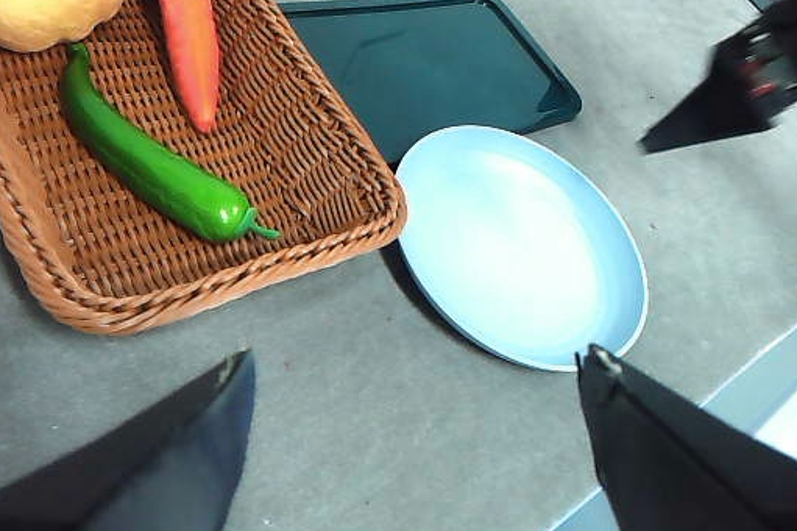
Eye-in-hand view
In a NumPy image array indexed as img[row, col] with row 0 at the top, is the row index of the carrot larger than that of the pepper at 152,164?
no
After turning this image 90 degrees to the right, is the pepper at 152,164 in the bottom or top half?
top
If your eyes travel down the frame, which of the carrot or the pepper at 152,164 is the final one they meet?
the pepper
